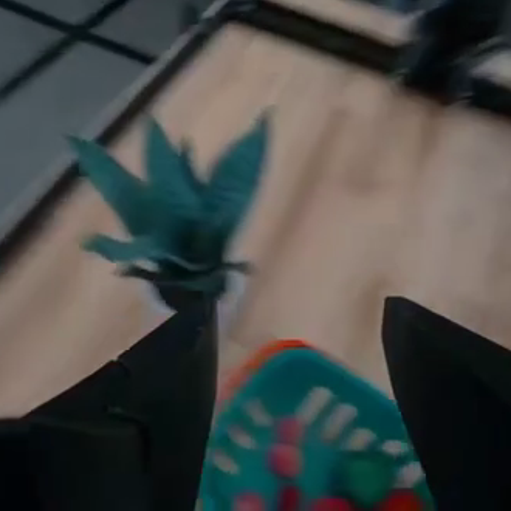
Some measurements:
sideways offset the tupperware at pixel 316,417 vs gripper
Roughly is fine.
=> Right: 5 centimeters.
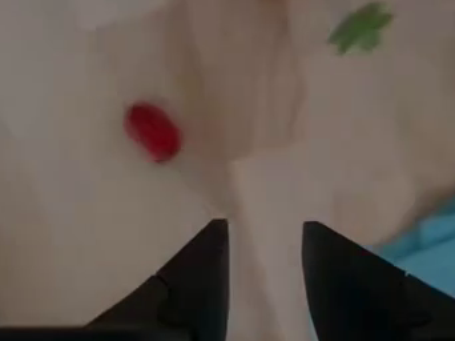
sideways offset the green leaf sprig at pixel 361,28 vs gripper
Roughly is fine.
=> Right: 6 centimeters.
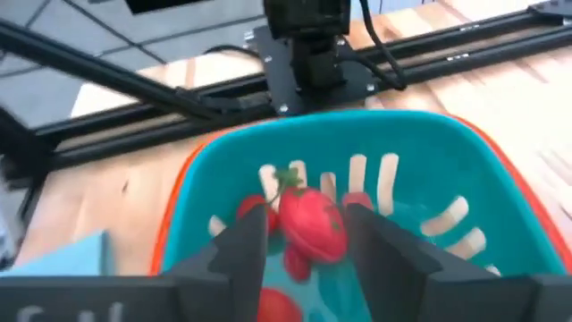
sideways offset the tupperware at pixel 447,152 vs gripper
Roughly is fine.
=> Right: 11 centimeters.
